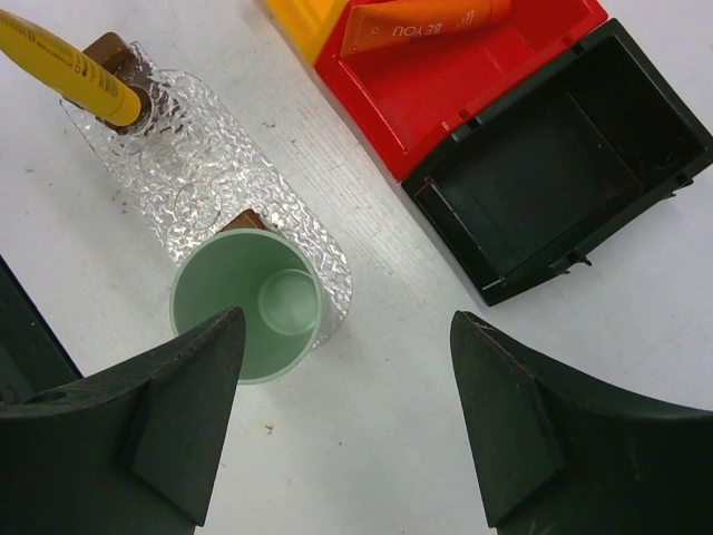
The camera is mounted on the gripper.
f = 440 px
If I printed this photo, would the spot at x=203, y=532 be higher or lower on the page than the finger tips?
lower
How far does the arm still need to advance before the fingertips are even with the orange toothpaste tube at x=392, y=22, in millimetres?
266 millimetres
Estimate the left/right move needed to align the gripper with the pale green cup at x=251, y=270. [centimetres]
7.4 centimetres to the left
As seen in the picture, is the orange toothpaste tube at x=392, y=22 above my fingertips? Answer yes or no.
yes
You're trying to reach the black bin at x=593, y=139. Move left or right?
right
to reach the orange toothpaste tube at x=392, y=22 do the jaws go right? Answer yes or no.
yes
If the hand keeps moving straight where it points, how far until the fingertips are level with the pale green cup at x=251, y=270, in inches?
5.0 inches
